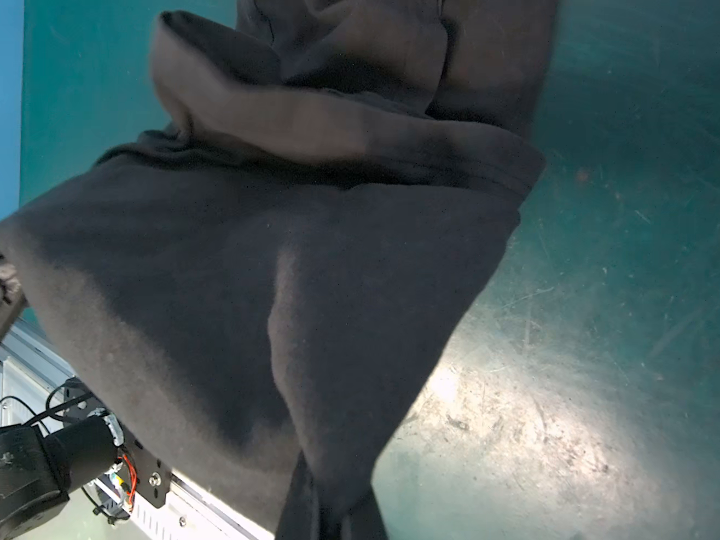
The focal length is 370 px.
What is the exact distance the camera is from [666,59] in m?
0.21

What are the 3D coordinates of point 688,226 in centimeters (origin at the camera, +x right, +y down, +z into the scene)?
(16.6, -2.1, 21.2)

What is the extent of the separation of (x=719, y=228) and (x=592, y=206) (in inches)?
2.08

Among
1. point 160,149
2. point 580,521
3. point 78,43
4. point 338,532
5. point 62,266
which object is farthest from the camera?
point 78,43

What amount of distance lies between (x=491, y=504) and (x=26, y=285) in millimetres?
288

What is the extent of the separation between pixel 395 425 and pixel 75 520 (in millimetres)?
609

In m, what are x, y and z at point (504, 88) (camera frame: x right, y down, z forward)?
(0.083, -0.101, 0.229)

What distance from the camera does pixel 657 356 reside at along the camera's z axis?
0.22m

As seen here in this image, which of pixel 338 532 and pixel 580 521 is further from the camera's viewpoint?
pixel 580 521

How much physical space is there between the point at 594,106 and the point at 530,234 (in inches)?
2.84

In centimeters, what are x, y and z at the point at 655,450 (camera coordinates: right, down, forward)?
(15.8, 9.2, 22.5)

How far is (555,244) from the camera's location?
234 millimetres

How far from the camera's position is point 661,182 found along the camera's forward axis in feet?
0.70

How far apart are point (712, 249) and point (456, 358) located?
0.14 m

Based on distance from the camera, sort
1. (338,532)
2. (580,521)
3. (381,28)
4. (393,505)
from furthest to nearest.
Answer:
(393,505)
(580,521)
(381,28)
(338,532)

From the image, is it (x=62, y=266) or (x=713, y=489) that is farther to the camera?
(x=713, y=489)

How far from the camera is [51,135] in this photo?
1.394ft

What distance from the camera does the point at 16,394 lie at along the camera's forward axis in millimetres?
501

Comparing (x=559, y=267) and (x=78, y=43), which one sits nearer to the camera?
(x=559, y=267)

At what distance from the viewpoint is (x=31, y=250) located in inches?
5.24

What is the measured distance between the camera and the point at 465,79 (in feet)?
0.76

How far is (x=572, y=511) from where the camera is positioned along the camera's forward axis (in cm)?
24.2

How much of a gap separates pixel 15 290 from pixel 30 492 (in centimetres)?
24.9
